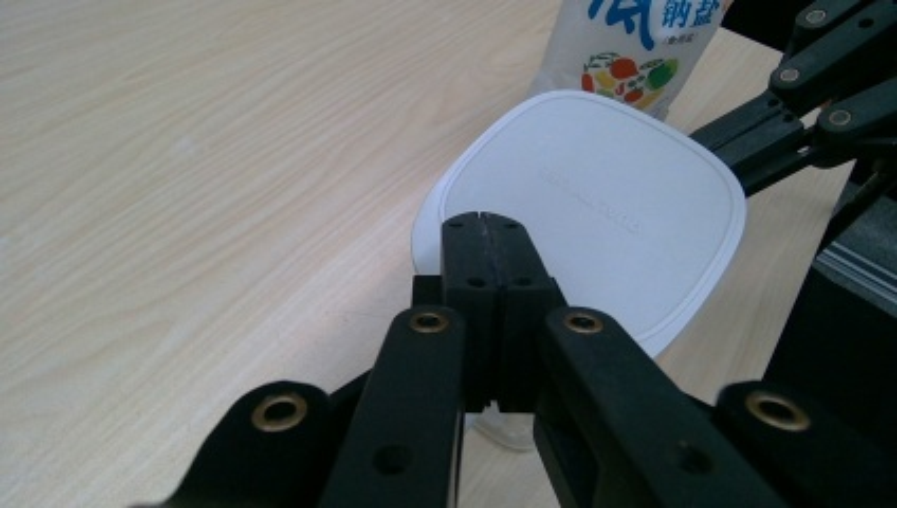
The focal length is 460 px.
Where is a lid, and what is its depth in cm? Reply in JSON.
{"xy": [620, 195], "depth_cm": 12.1}
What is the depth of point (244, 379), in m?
0.212
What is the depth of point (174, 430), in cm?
19.7
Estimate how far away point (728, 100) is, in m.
0.369
